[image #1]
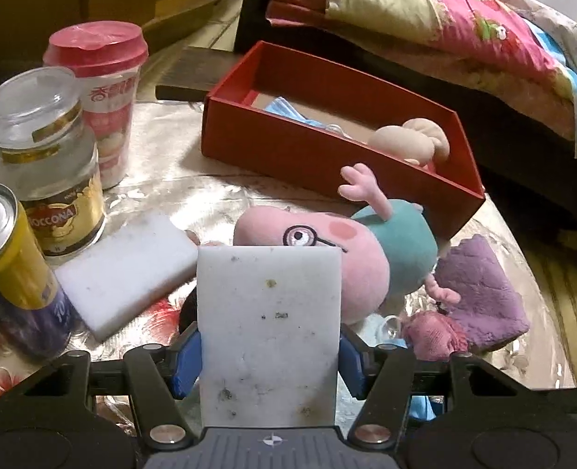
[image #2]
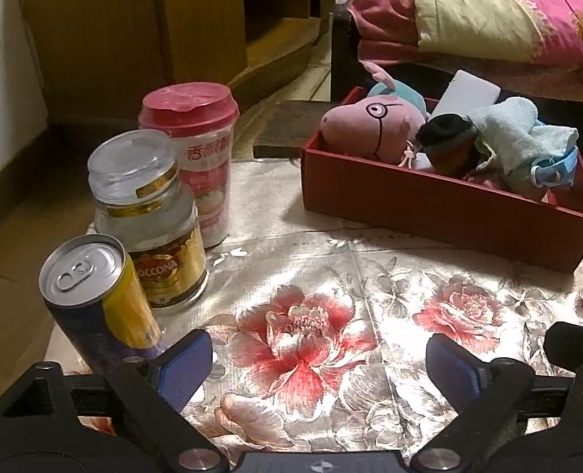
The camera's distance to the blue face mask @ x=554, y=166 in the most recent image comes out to 11.2 inches.
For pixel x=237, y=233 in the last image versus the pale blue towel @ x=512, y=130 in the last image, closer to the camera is the pale blue towel @ x=512, y=130 in the last image.
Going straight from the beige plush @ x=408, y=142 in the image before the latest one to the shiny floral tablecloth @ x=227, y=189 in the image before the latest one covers 7.9 inches.
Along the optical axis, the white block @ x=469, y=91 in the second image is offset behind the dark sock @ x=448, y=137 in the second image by 3.2 inches.
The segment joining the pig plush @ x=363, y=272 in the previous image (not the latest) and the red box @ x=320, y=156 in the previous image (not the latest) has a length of 5.8 inches.
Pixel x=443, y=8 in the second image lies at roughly 19.2 inches from the camera.
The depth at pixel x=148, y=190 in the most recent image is 9.6 inches.
